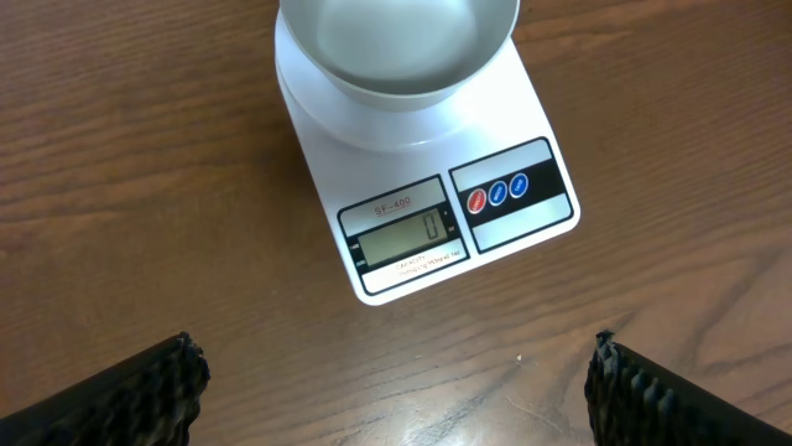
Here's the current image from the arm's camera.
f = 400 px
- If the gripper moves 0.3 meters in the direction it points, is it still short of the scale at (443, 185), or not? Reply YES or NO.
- NO.
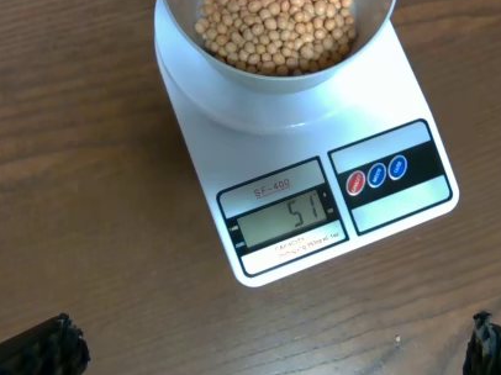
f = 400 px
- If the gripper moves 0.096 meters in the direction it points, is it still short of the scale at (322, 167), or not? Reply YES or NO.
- YES.
